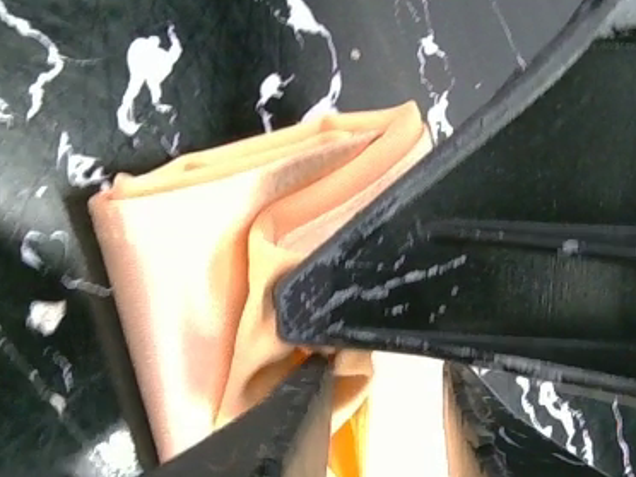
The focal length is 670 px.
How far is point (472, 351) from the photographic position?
0.119m

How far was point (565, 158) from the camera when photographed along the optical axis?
4.26 inches

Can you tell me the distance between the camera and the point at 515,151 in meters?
0.111

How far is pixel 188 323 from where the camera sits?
0.141 meters

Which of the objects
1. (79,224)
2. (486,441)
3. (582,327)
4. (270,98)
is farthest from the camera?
(270,98)

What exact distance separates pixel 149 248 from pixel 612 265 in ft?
0.285

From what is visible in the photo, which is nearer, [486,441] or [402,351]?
[486,441]

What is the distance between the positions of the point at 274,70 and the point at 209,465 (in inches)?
4.16

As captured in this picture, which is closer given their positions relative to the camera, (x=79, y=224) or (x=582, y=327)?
(x=582, y=327)

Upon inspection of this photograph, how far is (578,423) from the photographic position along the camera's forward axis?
0.267m

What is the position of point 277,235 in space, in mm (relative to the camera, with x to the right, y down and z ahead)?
(-8, -1, 143)

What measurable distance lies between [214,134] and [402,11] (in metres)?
0.068

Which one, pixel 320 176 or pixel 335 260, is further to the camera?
pixel 320 176

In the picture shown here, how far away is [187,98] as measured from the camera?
153mm

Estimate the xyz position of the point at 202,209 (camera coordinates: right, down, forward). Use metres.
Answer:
(-0.023, -0.006, 0.138)

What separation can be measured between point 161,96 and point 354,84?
0.054 m

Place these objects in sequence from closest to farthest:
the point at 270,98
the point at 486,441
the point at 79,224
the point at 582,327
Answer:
the point at 486,441, the point at 582,327, the point at 79,224, the point at 270,98

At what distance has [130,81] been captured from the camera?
0.145 meters

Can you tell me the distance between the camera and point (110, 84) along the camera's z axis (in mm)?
143

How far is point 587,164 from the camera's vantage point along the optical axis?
10.7 cm

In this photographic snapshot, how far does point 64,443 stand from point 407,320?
0.252 feet

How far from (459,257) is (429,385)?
72 mm

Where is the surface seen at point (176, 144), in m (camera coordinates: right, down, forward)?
(-0.030, -0.020, 0.152)
